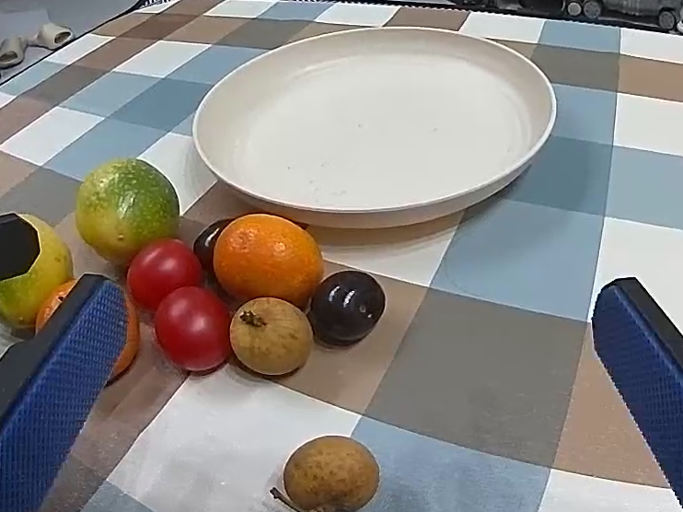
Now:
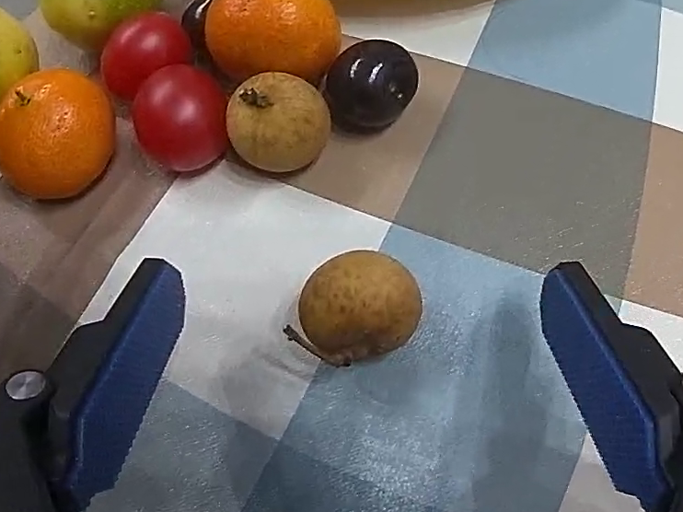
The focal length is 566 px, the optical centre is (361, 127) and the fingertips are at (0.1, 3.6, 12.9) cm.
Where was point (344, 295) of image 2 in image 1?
[317, 466]
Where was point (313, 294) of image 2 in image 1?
[293, 465]
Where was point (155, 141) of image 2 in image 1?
[172, 345]
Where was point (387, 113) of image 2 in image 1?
[360, 330]
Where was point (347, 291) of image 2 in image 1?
[319, 463]
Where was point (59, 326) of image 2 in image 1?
[88, 481]
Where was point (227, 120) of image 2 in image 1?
[230, 333]
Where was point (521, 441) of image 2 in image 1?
out of view
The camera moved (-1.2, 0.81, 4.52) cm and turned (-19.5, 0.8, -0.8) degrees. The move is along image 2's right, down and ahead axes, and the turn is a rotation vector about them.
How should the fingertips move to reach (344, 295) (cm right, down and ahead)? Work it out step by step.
Match in image 1: (317, 466)
Lens distortion: too large to triangulate
Depth by eye ≈ 11.9 cm
Right of the camera ≈ -0.4 cm
Down from the camera ≈ 3.7 cm
From the fingertips = (right, down, depth) - fingertips = (-0.4, 3.7, 11.9) - (0.1, 3.6, 12.9) = (-0.5, 0.1, -1.0) cm
Would closing now pinch that exact spot? yes
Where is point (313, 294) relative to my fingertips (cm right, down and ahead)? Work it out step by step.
Match in image 1: (293, 465)
Lens distortion: too large to triangulate
Depth by eye ≈ 12.2 cm
Right of the camera = (x - centre x) · depth / focal length = (313 - 361) · 12.2 / 566 = -1.0 cm
Down from the camera = (y - centre y) · depth / focal length = (294 - 127) · 12.2 / 566 = 3.6 cm
From the fingertips = (right, down, depth) - fingertips = (-1.0, 3.6, 12.2) - (0.1, 3.6, 12.9) = (-1.1, 0.0, -0.7) cm
Would closing now pinch that exact spot? yes
